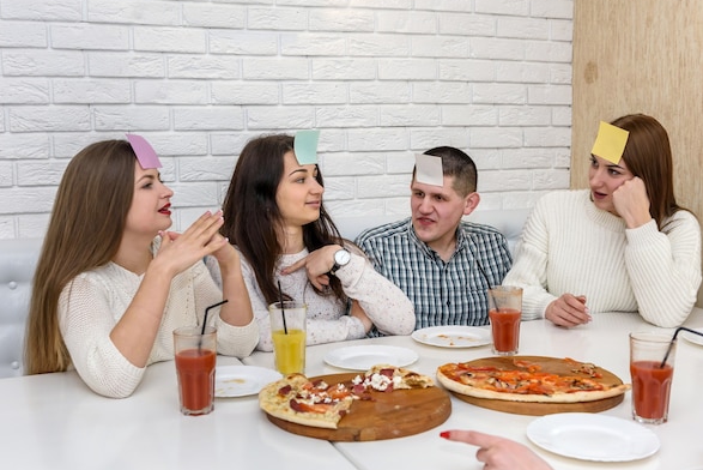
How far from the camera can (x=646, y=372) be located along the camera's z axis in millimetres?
1382

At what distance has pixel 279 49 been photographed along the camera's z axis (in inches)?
109

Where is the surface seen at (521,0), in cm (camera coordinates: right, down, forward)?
(71, -98, 323)

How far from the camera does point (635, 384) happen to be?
4.58ft

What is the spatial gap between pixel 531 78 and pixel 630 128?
3.04 ft

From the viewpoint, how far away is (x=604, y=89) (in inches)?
126

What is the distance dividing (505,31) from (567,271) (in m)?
1.16

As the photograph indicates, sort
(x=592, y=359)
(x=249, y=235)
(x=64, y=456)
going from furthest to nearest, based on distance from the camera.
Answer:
(x=249, y=235) > (x=592, y=359) > (x=64, y=456)

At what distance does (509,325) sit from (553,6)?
199 centimetres

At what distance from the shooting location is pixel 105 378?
1.53 metres

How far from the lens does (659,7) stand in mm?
2875

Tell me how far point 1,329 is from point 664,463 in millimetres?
1831

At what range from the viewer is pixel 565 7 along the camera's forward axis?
3.32m

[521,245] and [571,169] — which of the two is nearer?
[521,245]

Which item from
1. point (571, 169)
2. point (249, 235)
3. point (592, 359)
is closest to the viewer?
point (592, 359)

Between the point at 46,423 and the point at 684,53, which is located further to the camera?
the point at 684,53

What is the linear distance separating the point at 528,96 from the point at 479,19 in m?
0.40

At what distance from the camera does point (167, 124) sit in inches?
105

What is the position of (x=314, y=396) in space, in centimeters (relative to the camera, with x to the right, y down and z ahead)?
(-7, 29, 138)

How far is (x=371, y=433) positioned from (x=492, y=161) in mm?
2111

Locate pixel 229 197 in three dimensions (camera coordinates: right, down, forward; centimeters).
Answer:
(-39, -12, 244)

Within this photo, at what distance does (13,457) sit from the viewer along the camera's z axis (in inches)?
49.4
